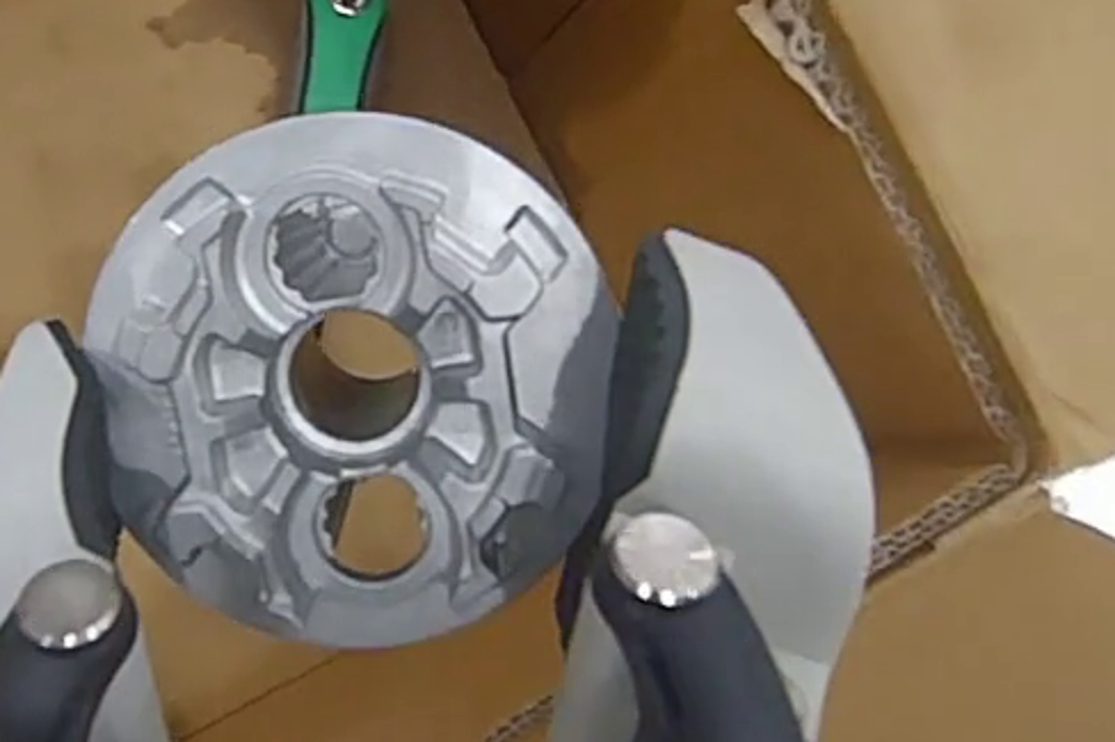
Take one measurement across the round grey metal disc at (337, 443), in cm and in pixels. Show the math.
Actual size ≈ 5.8 cm
Endpoints: (315, 640), (375, 112)
Size in the image = sqrt((375 - 315)^2 + (640 - 112)^2) = 531 px
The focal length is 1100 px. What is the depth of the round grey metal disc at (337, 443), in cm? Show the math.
Depth = focal length * actual size / size in the image = 1100 * 5.8 / 531 = 12.0 cm
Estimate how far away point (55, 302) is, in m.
0.346
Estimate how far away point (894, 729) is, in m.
0.195
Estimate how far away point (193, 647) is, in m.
0.339
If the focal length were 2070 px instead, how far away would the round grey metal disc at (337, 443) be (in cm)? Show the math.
Depth = focal length * actual size / size in the image = 2070 * 5.8 / 531 = 22.6 cm
